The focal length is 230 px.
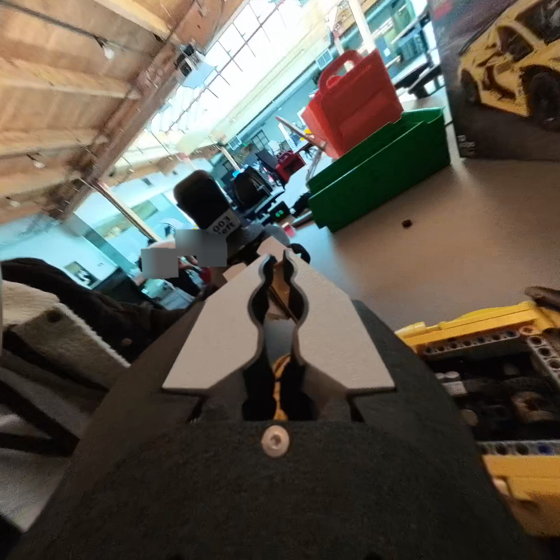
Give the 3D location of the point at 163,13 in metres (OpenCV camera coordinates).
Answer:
(-1.775, -4.073, 3.588)

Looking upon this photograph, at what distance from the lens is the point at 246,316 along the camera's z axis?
87 mm

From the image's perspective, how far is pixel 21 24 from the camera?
98.43 inches

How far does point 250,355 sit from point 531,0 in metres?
0.441

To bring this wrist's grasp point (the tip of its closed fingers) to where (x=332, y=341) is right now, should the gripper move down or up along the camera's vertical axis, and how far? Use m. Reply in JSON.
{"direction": "down", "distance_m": 0.035}

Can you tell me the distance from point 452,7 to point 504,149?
0.205m

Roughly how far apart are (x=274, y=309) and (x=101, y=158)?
6.448 m

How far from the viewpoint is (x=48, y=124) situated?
12.686 ft

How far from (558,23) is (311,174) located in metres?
0.824

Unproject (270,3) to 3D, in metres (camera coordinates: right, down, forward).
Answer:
(-0.178, -5.185, 4.404)

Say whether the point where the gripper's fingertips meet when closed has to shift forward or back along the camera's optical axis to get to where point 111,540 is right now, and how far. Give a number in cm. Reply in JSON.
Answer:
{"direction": "back", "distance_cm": 11.4}

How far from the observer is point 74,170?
4917mm

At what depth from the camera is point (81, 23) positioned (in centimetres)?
288.8

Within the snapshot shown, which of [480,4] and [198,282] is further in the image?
[198,282]

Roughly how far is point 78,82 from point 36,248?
11.481 ft

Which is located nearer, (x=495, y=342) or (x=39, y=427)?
(x=495, y=342)

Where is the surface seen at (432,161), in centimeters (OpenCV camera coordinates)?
(29.8, -23.0, 45.7)

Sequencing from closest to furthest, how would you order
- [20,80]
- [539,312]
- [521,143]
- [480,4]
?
[539,312], [480,4], [521,143], [20,80]

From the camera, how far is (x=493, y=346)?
0.156 meters

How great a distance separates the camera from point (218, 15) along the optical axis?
389.1cm

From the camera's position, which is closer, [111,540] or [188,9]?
[111,540]

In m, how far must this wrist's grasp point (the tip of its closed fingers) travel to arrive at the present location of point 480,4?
0.422

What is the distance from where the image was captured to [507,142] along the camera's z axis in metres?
0.344

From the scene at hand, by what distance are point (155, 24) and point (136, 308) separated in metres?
4.942

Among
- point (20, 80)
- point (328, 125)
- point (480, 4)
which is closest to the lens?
point (480, 4)

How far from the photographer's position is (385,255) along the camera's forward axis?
0.375m

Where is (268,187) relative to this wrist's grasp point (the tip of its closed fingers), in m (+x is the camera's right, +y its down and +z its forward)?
(-0.183, -1.457, 3.606)
